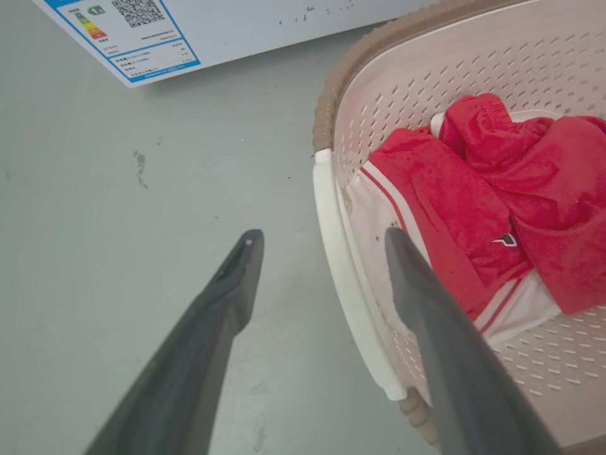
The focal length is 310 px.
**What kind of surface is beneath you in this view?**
Below me is a smooth grey floor with a few scuff marks.

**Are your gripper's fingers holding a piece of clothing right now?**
No, there is nothing held between my gripper's fingers.

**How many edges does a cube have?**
A cube has 12 edges.

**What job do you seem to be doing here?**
I seem to be handling laundry, either picking clothing out of a basket or putting it in.

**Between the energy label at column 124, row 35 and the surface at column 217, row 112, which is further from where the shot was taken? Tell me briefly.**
Farther: the surface at column 217, row 112

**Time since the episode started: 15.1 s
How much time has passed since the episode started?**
15.1 seconds

